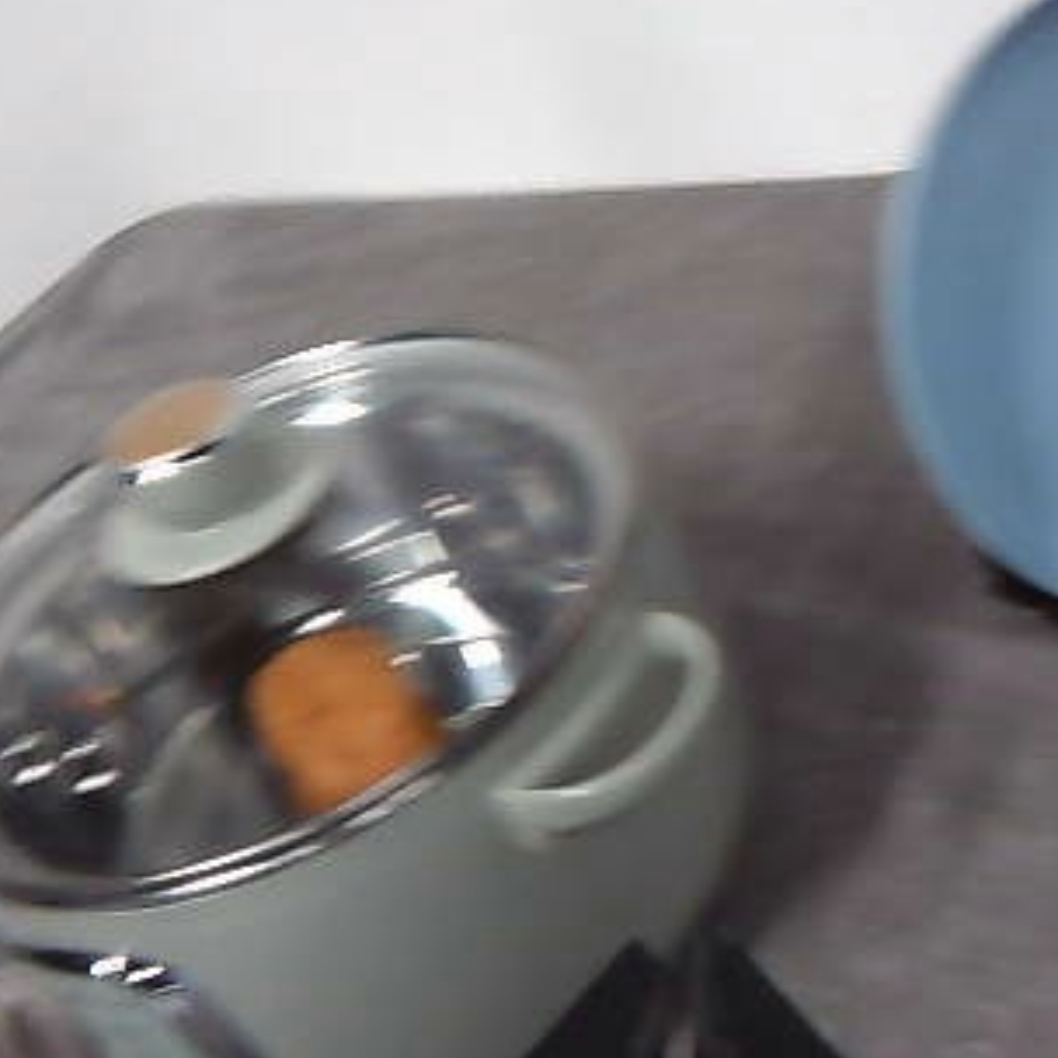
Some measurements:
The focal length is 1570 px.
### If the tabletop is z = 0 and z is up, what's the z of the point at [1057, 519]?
55 mm

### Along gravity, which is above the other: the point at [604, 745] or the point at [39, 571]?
The point at [39, 571]

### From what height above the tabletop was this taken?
393 mm

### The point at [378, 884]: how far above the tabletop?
118 mm

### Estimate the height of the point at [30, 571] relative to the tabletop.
137 mm

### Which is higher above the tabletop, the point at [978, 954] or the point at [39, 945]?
The point at [39, 945]

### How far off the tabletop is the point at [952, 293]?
134 mm

